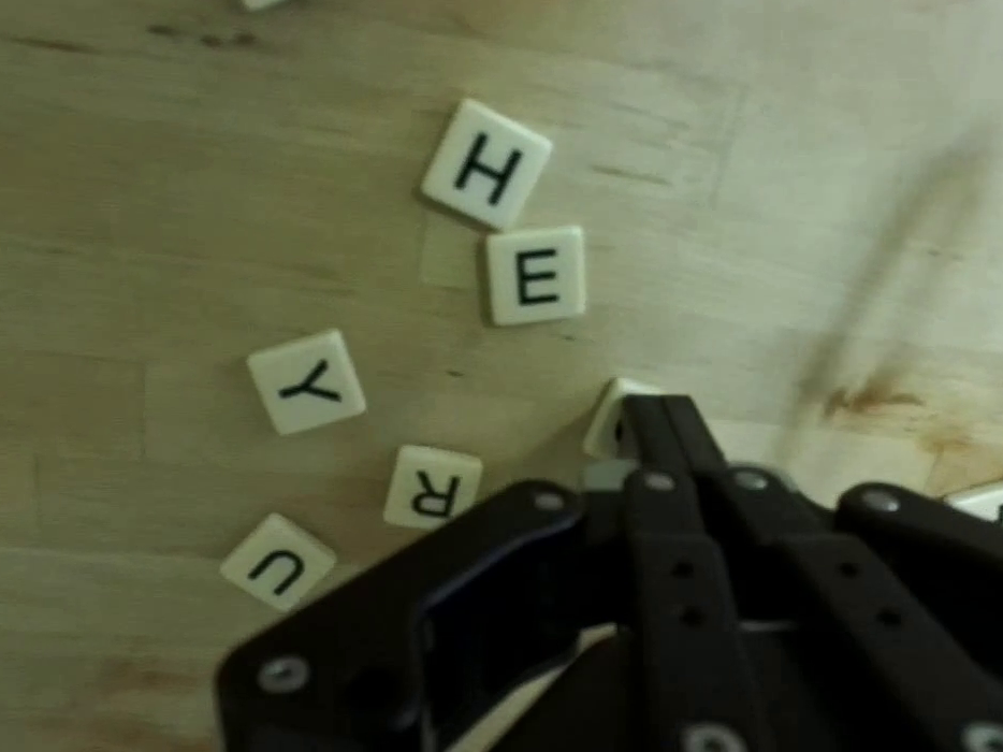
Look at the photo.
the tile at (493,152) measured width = 2 centimetres
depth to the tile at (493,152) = 14 centimetres
